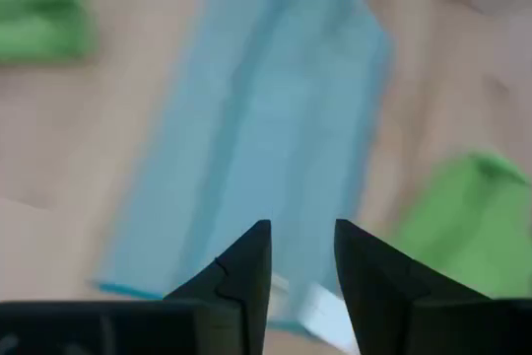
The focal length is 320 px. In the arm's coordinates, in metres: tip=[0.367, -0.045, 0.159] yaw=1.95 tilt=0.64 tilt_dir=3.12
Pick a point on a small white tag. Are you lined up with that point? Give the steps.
Small white tag: at (324, 317)
Where the gripper would land if it went straight down: (233, 247)
Gap right in the image ≈ 0.077 m
Gap up in the image ≈ -0.058 m
Image right, in the arm's axes = (cos(yaw), sin(yaw)) = (cos(1.95), sin(1.95)) = (-0.370, 0.929)
Image up, in the arm's axes = (-sin(yaw), cos(yaw)) = (-0.929, -0.370)
Move = gap right * image right + gap up * image up = 0.077 * (-0.370, 0.929) + (-0.058) * (-0.929, -0.370) = (0.025, 0.093) m
New position = tip + move = (0.367, -0.045) + (0.025, 0.093) = (0.392, 0.048) m
Length of the move = sqrt(0.025^2 + 0.093^2) = 0.096 m
Lined up (within 0.02 m)? 0.096 >= 0.02, so no
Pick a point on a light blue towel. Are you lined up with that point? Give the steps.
Light blue towel: at (260, 146)
Where the gripper would land if it went straight down: (233, 247)
Gap right in the image ≈ 0.020 m
Gap up in the image ≈ 0.089 m
Image right, in the arm's axes = (cos(yaw), sin(yaw)) = (cos(1.95), sin(1.95)) = (-0.370, 0.929)
Image up, in the arm's axes = (-sin(yaw), cos(yaw)) = (-0.929, -0.370)
Move = gap right * image right + gap up * image up = 0.020 * (-0.370, 0.929) + 0.089 * (-0.929, -0.370) = (-0.090, -0.014) m
New position = tip + move = (0.367, -0.045) + (-0.090, -0.014) = (0.277, -0.059) m
Length of the move = sqrt((-0.090)^2 + (-0.014)^2) = 0.091 m
Lined up (within 0.02 m)? 0.091 >= 0.02, so no
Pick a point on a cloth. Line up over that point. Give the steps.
Cloth: at (462, 232)
Where the gripper would land if it went straight down: (233, 247)
Gap right in the image ≈ 0.204 m
Gap up in the image ≈ 0.014 m
Image right, in the arm's axes = (cos(yaw), sin(yaw)) = (cos(1.95), sin(1.95)) = (-0.370, 0.929)
Image up, in the arm's axes = (-sin(yaw), cos(yaw)) = (-0.929, -0.370)
Move = gap right * image right + gap up * image up = 0.204 * (-0.370, 0.929) + 0.014 * (-0.929, -0.370) = (-0.088, 0.184) m
New position = tip + move = (0.367, -0.045) + (-0.088, 0.184) = (0.279, 0.139) m
Length of the move = sqrt((-0.088)^2 + 0.184^2) = 0.204 m
Already lined up (within 0.02 m)? 0.204 >= 0.02, so no
